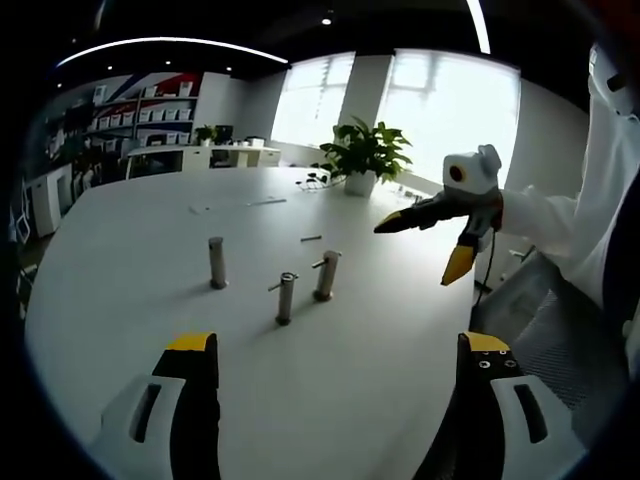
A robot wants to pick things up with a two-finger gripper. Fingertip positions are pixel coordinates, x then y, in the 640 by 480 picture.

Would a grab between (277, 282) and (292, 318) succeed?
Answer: Yes

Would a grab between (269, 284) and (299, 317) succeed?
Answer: Yes

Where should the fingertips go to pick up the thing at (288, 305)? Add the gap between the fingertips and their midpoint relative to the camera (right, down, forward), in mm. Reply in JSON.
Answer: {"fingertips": [[275, 292], [293, 307]], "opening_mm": 28, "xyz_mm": [-52, 58, 213]}

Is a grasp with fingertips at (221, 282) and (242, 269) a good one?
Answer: No

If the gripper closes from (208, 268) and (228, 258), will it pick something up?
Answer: Yes

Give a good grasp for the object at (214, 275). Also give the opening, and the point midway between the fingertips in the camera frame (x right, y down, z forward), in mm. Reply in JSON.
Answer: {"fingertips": [[201, 263], [232, 261]], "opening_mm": 41, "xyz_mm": [-145, 22, 235]}

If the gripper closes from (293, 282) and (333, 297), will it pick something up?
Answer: No

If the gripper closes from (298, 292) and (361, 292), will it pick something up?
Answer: No

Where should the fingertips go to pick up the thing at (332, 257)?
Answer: [[299, 268], [351, 282]]

